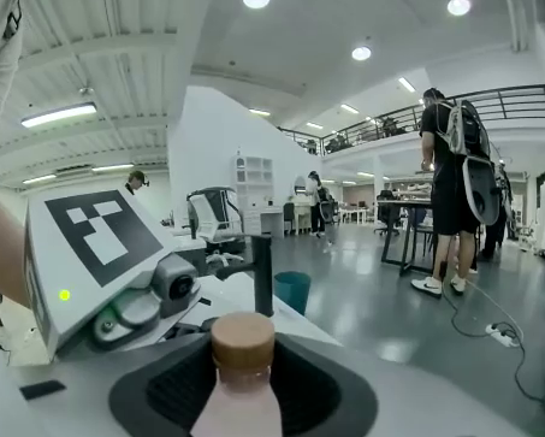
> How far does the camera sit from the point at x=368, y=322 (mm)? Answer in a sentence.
The z-distance from the camera to the point at x=368, y=322 is 1056 mm.
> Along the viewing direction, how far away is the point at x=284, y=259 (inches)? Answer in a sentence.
The camera is separated from the point at x=284, y=259 by 102.2 in.
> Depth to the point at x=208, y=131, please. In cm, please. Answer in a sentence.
Along the camera's viewing axis, the point at x=208, y=131 is 364.3 cm out.
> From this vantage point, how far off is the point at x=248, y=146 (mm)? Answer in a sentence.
The distance between the lens and the point at x=248, y=146 is 4342 mm.
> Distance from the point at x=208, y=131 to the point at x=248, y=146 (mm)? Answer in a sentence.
Measured point to point, the point at x=248, y=146 and the point at x=208, y=131 are 1040 mm apart.
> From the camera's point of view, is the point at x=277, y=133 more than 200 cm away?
Yes
